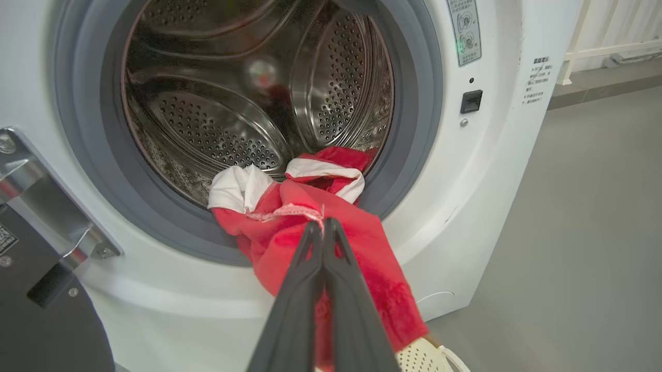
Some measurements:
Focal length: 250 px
When point [419, 72] and point [402, 254] are compared by camera distance, the farther is point [402, 254].
When point [416, 16] and point [492, 317] are compared by camera distance, the farther is point [492, 317].
When point [501, 179] and point [235, 80] are compared by camera distance, the farther is point [235, 80].
Seen from the camera, point [607, 241] lies at a depth of 580 mm.
The segment joining point [416, 16] and point [402, 254] has a length of 278 mm.
